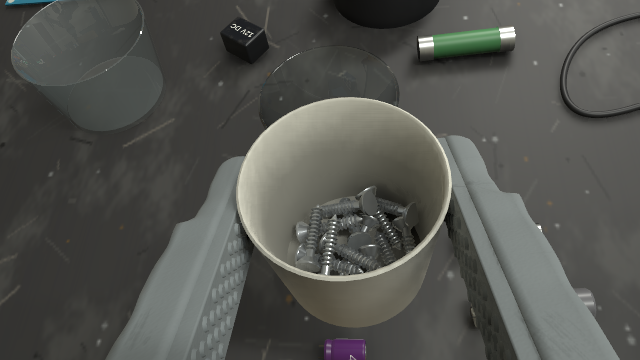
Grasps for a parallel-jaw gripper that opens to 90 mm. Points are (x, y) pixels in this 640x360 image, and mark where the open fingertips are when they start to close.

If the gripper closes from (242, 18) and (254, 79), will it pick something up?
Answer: Yes

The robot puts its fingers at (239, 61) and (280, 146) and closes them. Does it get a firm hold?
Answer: No

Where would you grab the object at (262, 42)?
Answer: [[225, 67], [268, 28]]

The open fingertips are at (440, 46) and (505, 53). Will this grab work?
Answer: No

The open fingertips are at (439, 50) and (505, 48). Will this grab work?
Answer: No

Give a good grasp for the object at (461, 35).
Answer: [[460, 30], [468, 71]]

